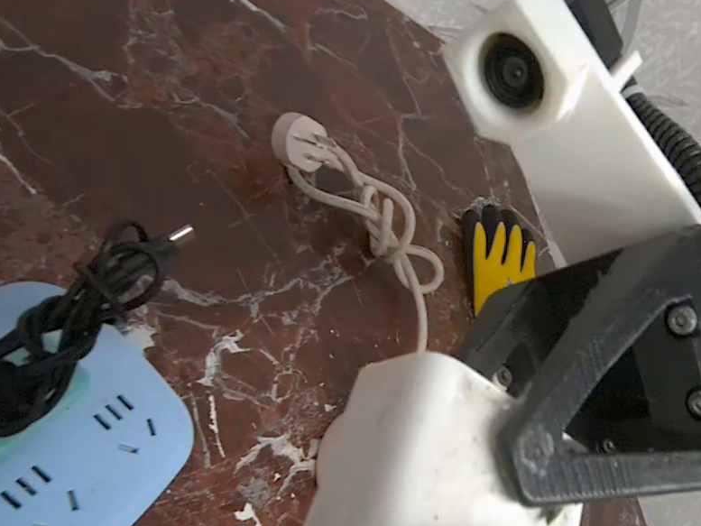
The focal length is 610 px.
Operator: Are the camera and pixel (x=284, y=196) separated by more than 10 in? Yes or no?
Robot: Yes.
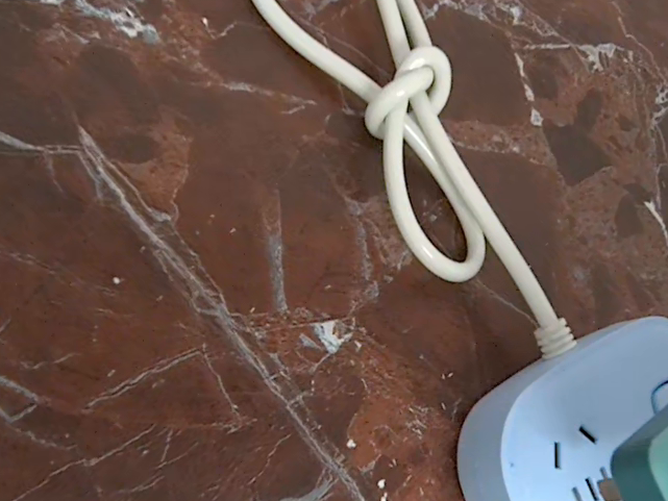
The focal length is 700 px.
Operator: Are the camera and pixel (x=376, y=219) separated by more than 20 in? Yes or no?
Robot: No.
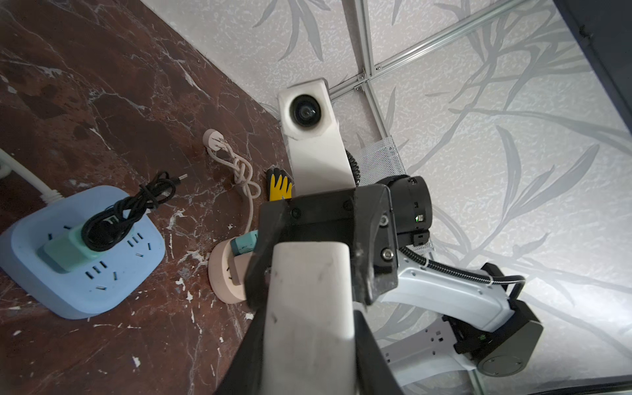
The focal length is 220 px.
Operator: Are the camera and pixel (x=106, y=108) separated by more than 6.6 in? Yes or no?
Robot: Yes.
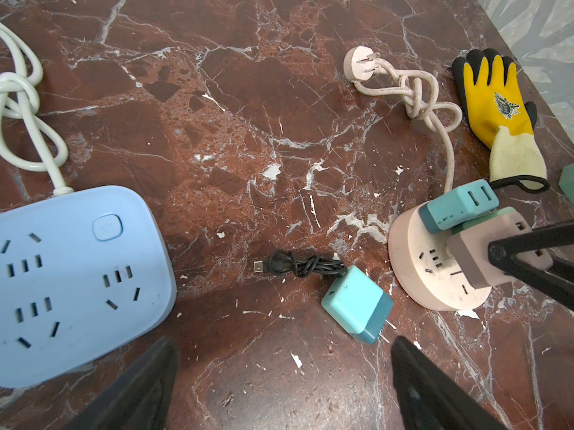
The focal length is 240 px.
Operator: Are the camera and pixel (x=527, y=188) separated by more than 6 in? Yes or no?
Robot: Yes.
